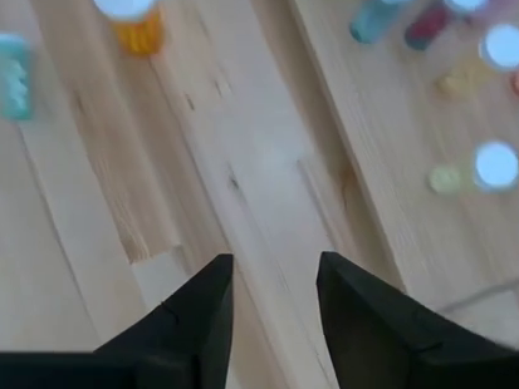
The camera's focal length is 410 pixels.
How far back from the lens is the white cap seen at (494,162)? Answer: 236 mm
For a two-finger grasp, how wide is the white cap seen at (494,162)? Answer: 25 mm
